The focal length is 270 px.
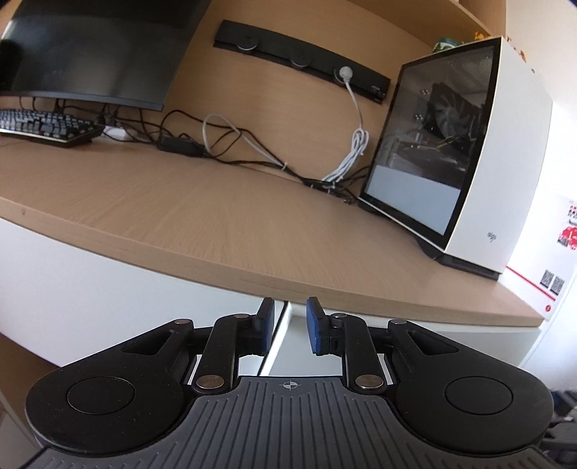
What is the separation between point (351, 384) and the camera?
0.199 feet

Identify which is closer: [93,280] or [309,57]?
[93,280]

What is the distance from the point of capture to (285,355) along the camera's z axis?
185mm

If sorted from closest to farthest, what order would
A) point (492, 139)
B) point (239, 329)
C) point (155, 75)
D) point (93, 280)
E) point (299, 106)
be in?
point (239, 329)
point (93, 280)
point (492, 139)
point (155, 75)
point (299, 106)

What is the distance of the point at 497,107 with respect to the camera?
28.7 cm

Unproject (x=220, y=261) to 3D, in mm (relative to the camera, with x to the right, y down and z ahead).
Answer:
(-43, 13, 169)

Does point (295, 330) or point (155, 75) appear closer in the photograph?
point (295, 330)

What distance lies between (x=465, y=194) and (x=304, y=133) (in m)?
0.431

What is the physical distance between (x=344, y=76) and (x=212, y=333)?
2.279 ft

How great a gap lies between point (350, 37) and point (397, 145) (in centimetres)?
34.9

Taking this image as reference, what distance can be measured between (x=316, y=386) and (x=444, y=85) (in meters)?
0.582

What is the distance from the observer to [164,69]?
0.441 m

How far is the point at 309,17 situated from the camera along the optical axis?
53.7 cm

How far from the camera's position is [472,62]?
0.326 metres

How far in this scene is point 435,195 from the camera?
40.8cm

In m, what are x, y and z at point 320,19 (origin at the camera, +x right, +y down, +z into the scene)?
(0.088, -0.596, 0.543)

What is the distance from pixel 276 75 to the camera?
1.918 feet

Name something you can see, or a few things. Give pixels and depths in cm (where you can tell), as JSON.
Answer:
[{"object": "white computer case", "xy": [469, 162], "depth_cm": 33.6}, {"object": "dark monitor", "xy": [90, 47]}, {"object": "keyboard", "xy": [43, 126]}]
